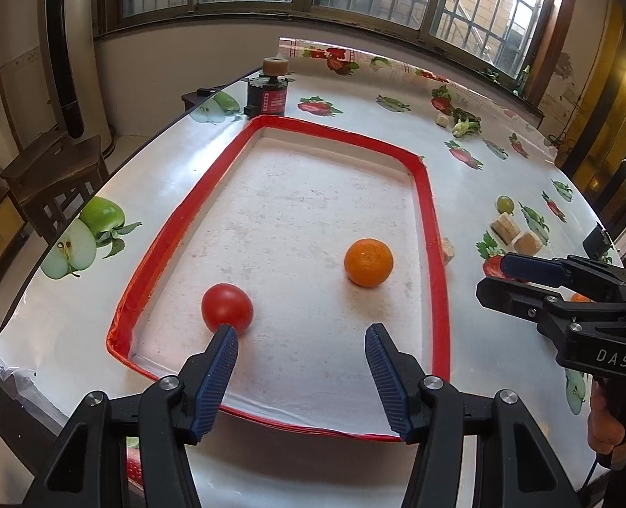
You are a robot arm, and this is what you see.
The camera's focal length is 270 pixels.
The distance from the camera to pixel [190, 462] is 4.3 in.
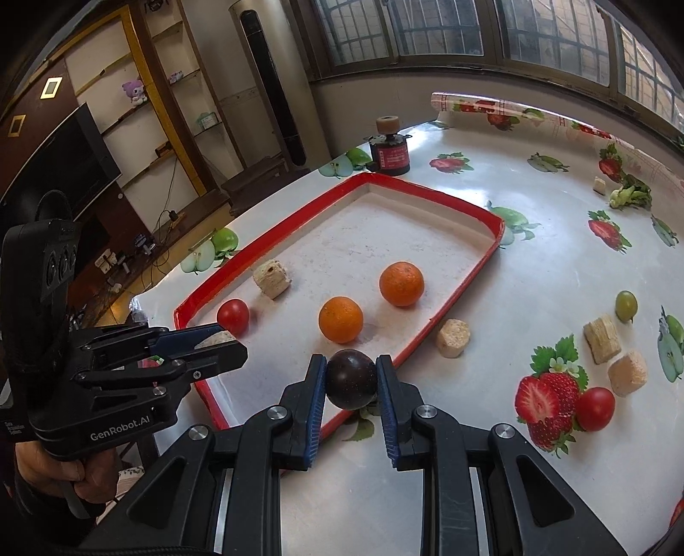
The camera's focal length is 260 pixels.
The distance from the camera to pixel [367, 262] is 10.2 in.
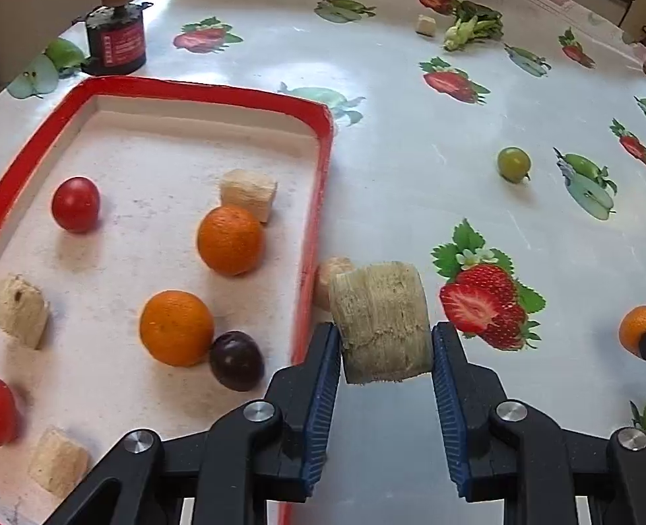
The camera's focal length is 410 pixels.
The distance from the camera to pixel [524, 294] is 9.4 in.
